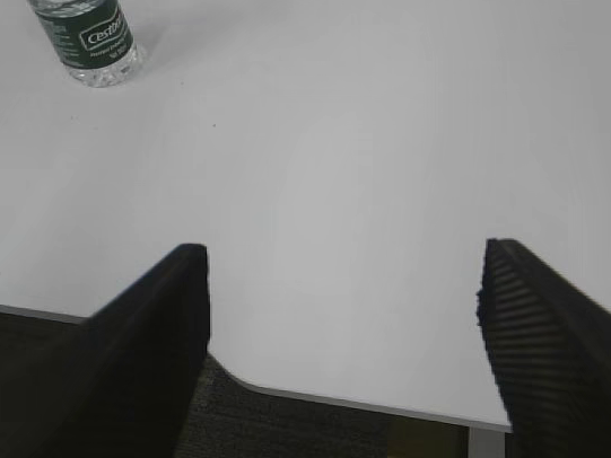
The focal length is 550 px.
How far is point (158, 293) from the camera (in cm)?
9.4
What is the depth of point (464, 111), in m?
0.46
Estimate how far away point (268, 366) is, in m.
0.33
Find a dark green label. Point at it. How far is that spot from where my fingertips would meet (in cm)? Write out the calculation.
Where the fingertips would meet: at (348, 282), depth ≈ 12.1 cm
Dark green label: at (94, 40), depth ≈ 42.4 cm
Forward = object depth - fingertip depth = 42.4 - 12.1 = 30.3 cm
Right of the fingertips ≈ -19.6 cm
Down from the fingertips ≈ -12.1 cm
Distance = sqrt(forward^2 + right^2 + down^2) = sqrt(30.3^2 + (-19.6)^2 + (-12.1)^2) = 38.1 cm
